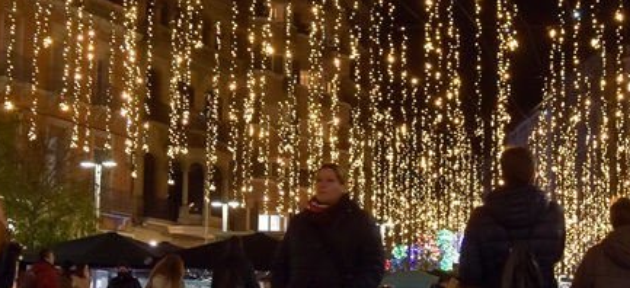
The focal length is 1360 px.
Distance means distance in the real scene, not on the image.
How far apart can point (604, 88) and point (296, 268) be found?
70594mm

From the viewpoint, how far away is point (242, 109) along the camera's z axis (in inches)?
2095

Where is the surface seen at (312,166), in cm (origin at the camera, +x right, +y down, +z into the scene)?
(-13, 95, 5716)

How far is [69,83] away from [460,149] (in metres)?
22.9

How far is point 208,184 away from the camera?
4819cm

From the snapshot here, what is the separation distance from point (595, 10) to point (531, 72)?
56.2ft

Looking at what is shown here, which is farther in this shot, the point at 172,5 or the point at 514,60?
the point at 172,5

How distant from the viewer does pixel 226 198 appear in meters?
52.4

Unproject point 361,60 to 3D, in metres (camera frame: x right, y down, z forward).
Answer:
(2.23, -4.02, 65.48)

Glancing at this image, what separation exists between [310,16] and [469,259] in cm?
5189

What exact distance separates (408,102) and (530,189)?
57.3 m

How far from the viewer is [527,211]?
21.9 ft

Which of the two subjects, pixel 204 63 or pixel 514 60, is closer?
pixel 514 60

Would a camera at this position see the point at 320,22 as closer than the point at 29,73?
No

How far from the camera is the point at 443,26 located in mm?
38001

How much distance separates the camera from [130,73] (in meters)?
45.7

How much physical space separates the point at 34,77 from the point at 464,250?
36.0m

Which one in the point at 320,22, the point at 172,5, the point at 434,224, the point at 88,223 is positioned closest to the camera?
the point at 88,223

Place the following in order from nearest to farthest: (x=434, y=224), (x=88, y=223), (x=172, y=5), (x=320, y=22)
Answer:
(x=88, y=223) < (x=172, y=5) < (x=320, y=22) < (x=434, y=224)

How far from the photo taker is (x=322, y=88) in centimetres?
5941

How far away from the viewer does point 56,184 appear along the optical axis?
3796cm

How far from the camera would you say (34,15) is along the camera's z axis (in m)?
41.1

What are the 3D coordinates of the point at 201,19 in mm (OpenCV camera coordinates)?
(-4219, -4617, 50406)
